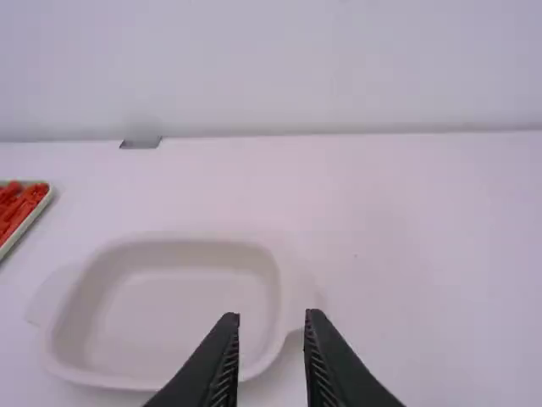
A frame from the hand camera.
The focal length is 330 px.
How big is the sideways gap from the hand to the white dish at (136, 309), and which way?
left by 0.128 m
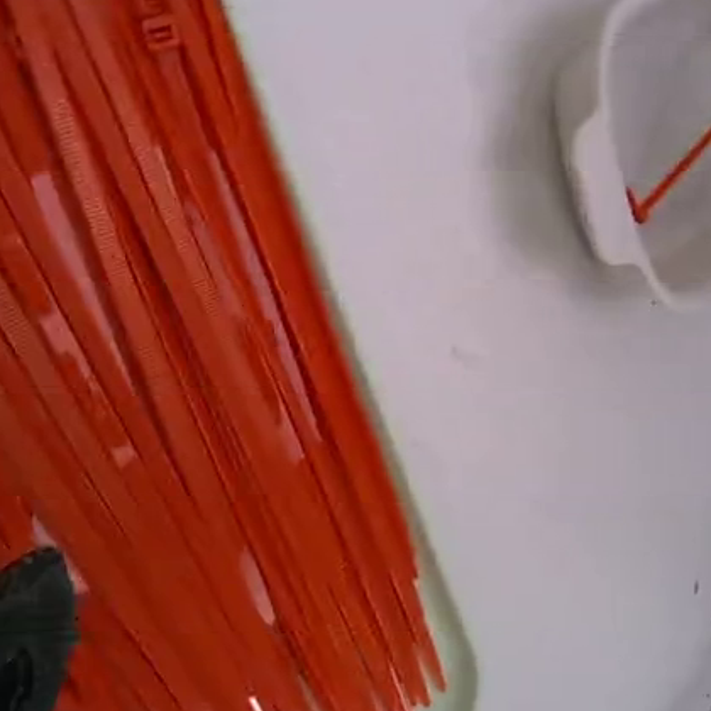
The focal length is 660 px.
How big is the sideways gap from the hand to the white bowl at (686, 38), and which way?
right by 0.162 m
